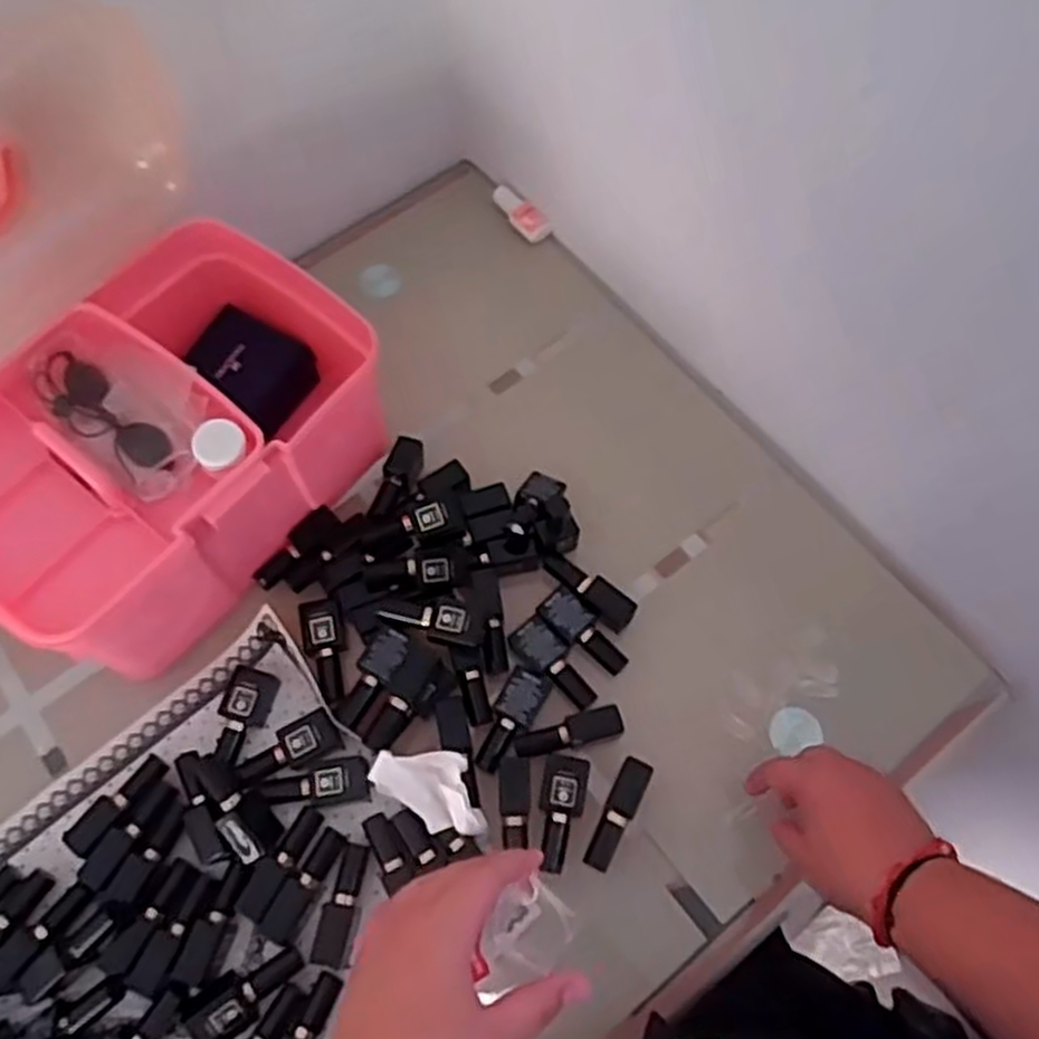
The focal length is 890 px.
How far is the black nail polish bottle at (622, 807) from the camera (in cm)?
62.4
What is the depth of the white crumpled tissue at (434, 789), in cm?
61.4
